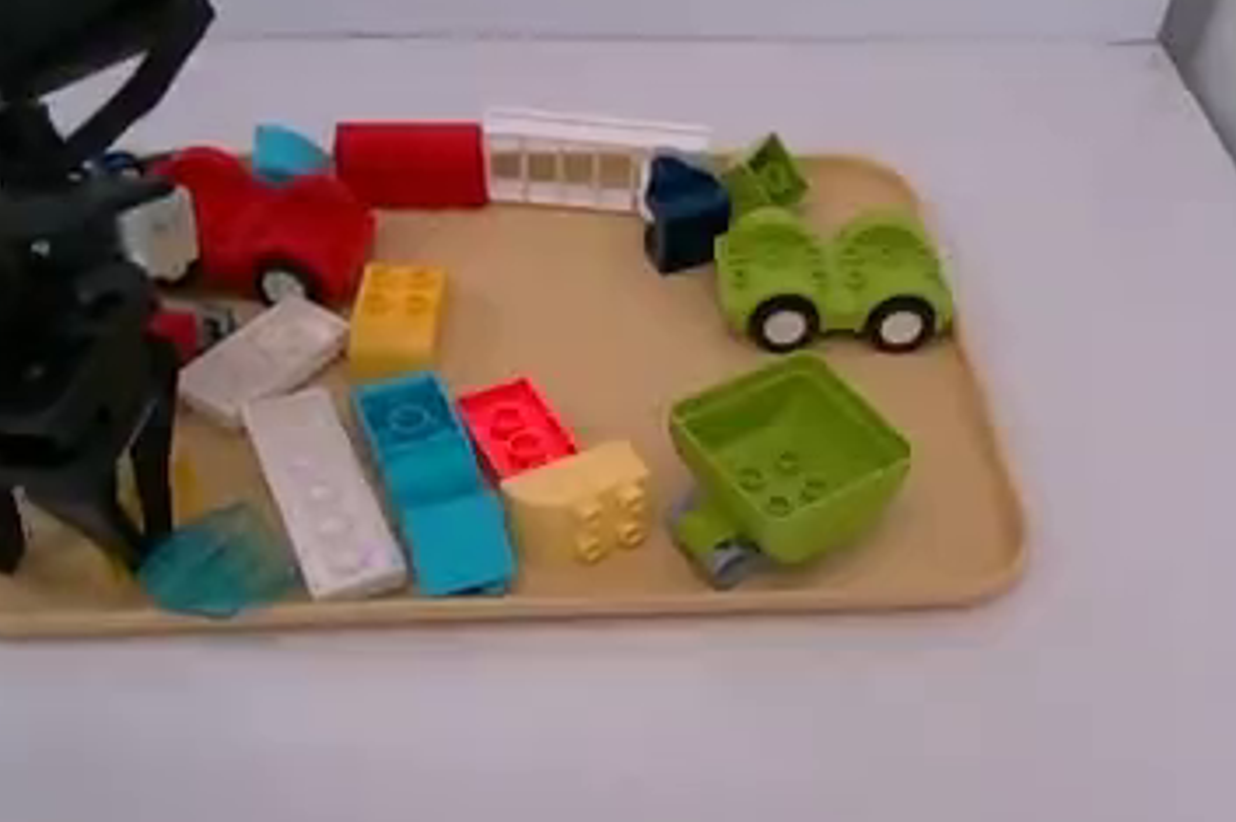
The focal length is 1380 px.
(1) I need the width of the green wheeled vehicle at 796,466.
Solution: 80 millimetres
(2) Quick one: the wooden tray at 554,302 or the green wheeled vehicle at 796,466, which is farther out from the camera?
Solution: the wooden tray
